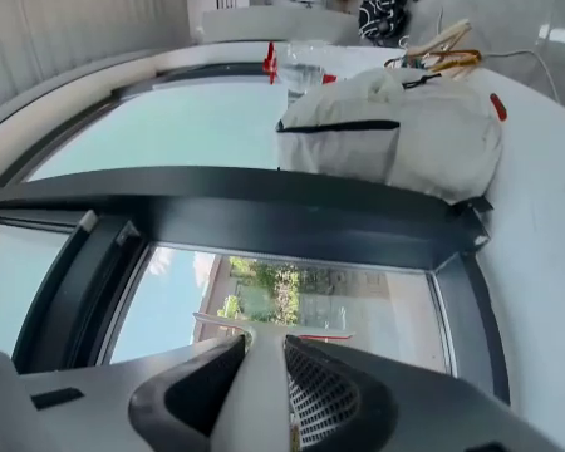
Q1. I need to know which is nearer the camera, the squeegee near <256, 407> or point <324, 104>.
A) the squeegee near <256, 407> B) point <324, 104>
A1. A)

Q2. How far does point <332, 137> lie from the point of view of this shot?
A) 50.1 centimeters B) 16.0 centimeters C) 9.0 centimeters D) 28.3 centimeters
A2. D)

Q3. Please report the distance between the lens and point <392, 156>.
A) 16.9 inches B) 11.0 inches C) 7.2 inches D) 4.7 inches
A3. B)

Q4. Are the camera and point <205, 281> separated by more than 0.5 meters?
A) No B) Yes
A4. A)

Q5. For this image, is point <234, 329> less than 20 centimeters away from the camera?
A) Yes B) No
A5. A)

